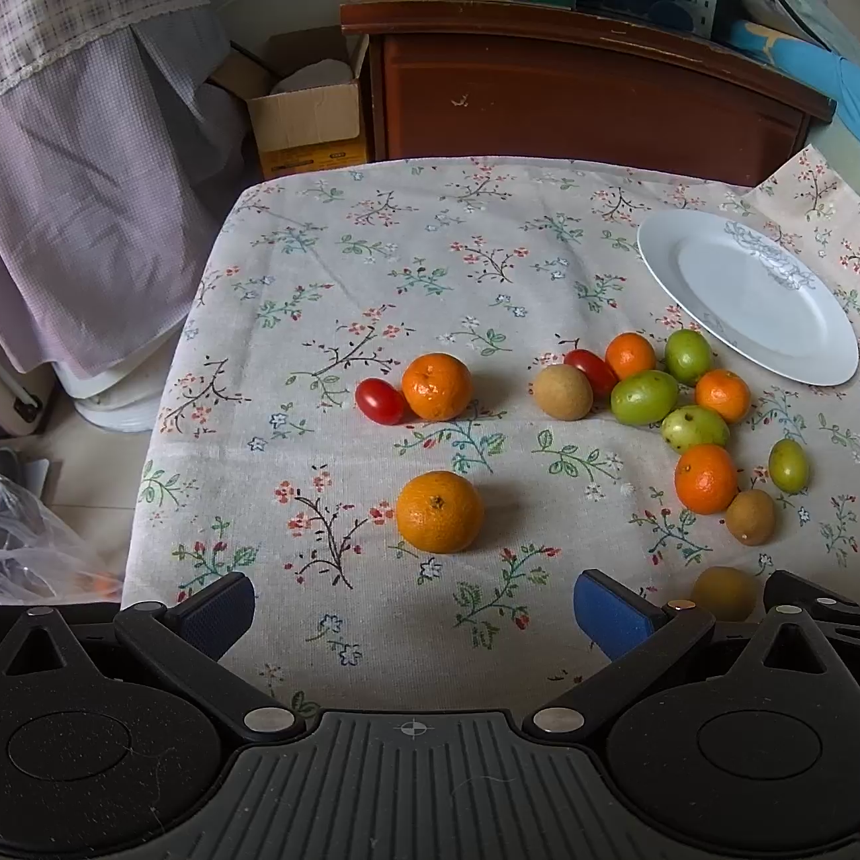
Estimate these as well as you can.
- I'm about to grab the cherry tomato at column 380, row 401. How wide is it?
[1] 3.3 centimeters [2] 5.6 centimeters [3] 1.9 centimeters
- 3
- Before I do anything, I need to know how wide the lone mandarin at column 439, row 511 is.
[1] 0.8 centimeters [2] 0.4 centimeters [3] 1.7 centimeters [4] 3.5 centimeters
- 4
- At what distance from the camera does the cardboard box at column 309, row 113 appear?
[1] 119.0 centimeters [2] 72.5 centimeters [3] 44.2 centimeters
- 3
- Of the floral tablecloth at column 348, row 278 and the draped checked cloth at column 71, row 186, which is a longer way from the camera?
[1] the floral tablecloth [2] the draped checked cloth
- 2
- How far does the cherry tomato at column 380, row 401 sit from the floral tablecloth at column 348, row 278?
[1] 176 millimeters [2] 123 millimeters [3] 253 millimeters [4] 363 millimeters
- 2
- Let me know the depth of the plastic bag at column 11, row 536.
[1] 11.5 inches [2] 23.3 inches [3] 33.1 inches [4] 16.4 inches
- 4
